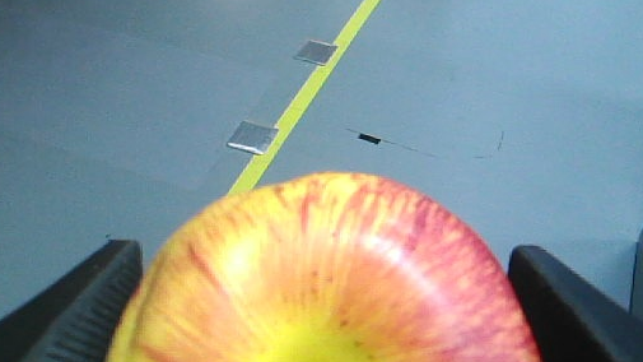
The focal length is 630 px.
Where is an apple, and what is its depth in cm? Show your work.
Position in the image: (325, 316)
Edge pixels: (124, 315), (522, 315)
Apparent span = 522 - 124 = 398 px
Physical span ≈ 6.1 cm
Depth = focal length * physical span / apparent span = 630 * 6.1 / 398 = 9.7 cm
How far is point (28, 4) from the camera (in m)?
2.38
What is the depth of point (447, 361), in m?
0.09
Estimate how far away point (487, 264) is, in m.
0.10
